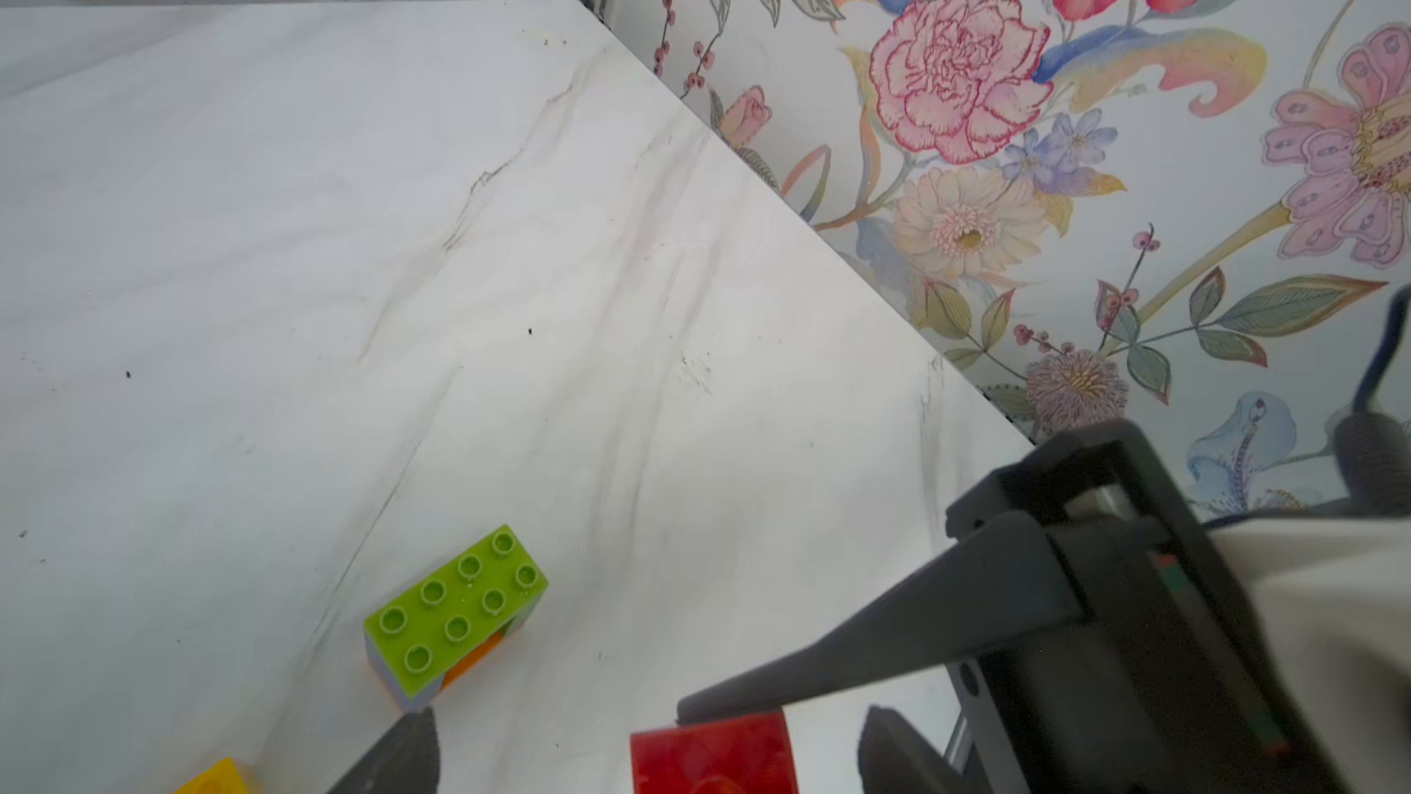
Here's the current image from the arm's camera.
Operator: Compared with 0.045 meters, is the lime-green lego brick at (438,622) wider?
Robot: No.
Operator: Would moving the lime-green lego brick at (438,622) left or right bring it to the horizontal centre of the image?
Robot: Right.
